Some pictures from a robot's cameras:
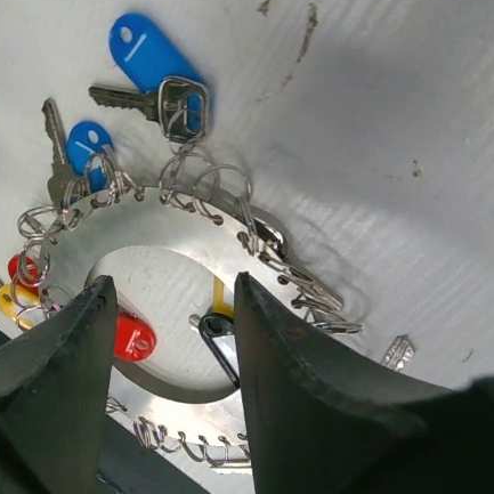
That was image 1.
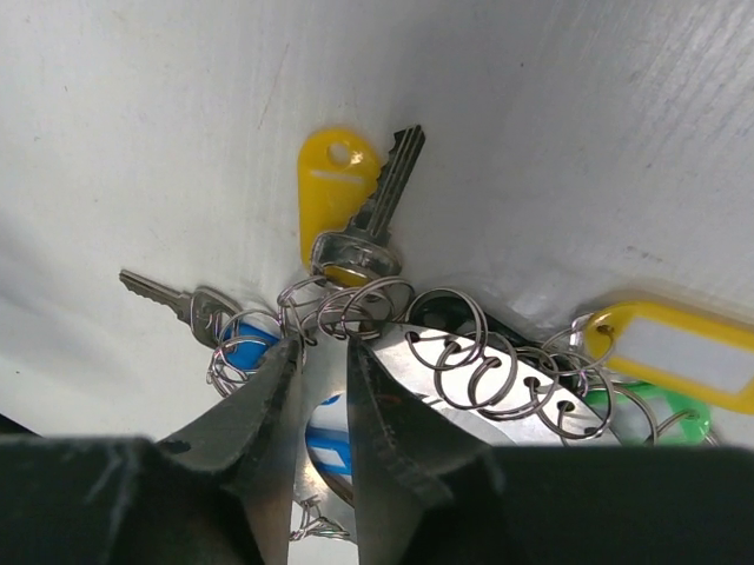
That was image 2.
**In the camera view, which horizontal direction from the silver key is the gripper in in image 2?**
Right.

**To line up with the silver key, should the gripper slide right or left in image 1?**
Left.

